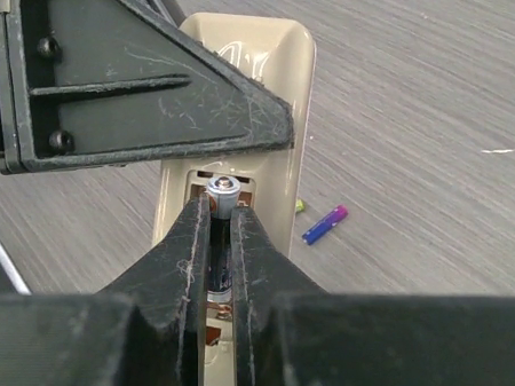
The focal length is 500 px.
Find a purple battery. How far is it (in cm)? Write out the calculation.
Pixel: (340, 212)
Edge pixels: (305, 241), (345, 209)
Apparent size = sqrt((345 - 305)**2 + (241 - 209)**2) = 51 px
True size ~ 4.4 cm
Depth = focal length * true size / apparent size = 500 * 4.4 / 51 = 43.1 cm
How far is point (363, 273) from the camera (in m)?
0.389
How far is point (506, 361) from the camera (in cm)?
3.2
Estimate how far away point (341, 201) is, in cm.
42.8
